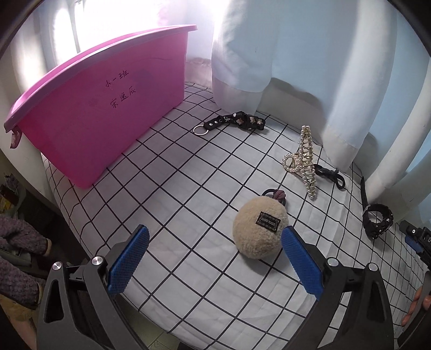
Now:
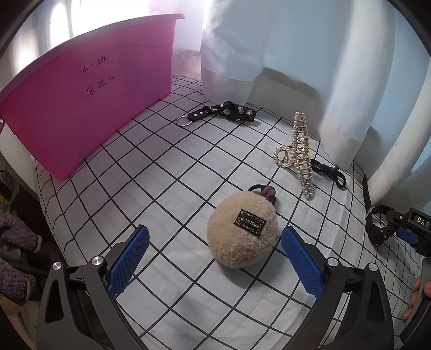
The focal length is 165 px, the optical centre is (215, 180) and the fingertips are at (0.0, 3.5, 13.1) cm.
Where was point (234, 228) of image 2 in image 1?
[256, 226]
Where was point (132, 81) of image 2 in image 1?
[150, 93]
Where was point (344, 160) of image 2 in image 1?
[343, 164]
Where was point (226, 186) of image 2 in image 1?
[244, 191]
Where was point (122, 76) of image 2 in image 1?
[141, 88]
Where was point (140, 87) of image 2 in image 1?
[157, 98]
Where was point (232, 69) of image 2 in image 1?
[243, 81]
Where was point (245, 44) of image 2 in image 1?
[256, 58]
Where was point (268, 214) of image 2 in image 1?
[282, 214]
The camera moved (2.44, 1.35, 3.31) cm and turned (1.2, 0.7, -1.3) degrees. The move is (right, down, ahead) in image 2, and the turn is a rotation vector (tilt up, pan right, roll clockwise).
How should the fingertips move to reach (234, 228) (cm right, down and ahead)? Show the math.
Match in image 1: (256, 226)
Lens distortion: too large to triangulate
Depth ≈ 13.3 cm
Right of the camera = (x − centre x) × depth / focal length = (234 − 215) × 13.3 / 165 = 1.5 cm
Down from the camera = (y − centre y) × depth / focal length = (228 − 180) × 13.3 / 165 = 3.9 cm
Offset = (right, down, depth) − fingertips = (1.5, 3.9, 13.3) − (0.0, 3.5, 13.1) = (1.5, 0.4, 0.2) cm
Between the fingers? yes
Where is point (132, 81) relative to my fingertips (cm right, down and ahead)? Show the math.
Match in image 1: (150, 93)
Lens distortion: too large to triangulate
Depth ≈ 20.8 cm
Right of the camera ≈ -13.6 cm
Down from the camera ≈ -16.2 cm
Offset = (right, down, depth) − fingertips = (-13.6, -16.2, 20.8) − (0.0, 3.5, 13.1) = (-13.6, -19.7, 7.7) cm
Between the fingers? no
